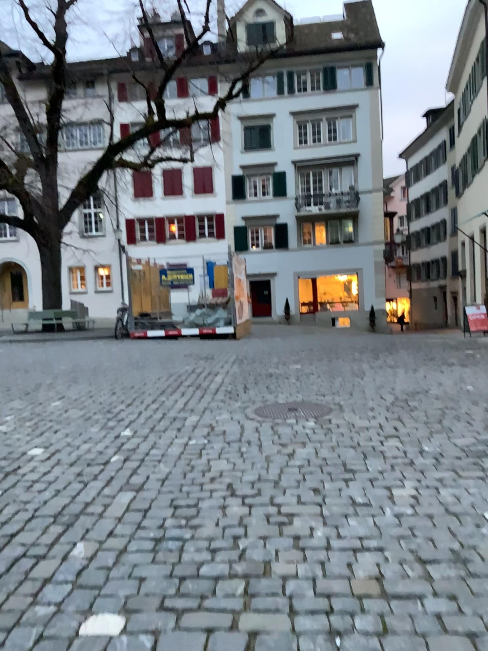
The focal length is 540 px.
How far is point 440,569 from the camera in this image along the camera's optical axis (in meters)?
2.44

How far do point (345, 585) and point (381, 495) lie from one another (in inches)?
39.8

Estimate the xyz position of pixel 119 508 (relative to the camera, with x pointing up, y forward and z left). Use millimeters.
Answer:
(-1124, 3213, 730)

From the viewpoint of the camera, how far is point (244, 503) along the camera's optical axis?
10.6 ft

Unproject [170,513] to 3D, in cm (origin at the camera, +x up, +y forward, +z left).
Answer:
(-112, 312, 42)

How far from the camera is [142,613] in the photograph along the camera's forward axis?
216 cm

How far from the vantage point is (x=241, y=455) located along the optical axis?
4.14 meters

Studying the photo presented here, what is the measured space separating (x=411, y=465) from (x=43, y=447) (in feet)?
9.44

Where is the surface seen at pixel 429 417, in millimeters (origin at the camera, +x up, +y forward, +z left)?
(-889, 4898, -1681)

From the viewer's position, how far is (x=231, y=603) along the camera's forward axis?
2.21 metres

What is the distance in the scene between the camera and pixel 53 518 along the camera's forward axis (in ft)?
10.2

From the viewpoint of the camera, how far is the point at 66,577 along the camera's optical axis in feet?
8.13

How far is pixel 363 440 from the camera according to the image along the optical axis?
437 centimetres

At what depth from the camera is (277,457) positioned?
404cm

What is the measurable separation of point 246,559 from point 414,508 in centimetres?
107
